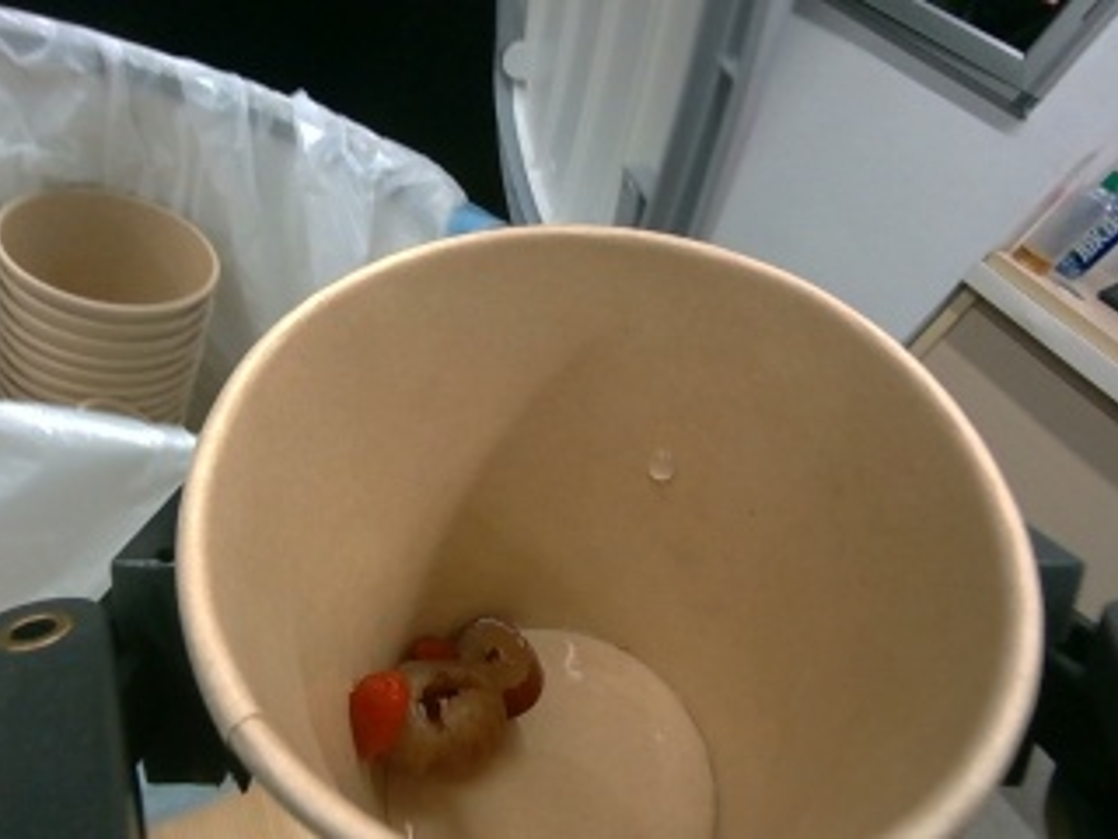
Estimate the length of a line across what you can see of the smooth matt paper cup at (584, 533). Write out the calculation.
Physical span ≈ 7.6 cm
Edge pixels: (179, 533), (1021, 533)
Span in pixels = 1021 - 179 = 842 px
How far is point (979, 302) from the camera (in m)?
1.26
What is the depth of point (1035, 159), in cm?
117.5
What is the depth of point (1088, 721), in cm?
6.4
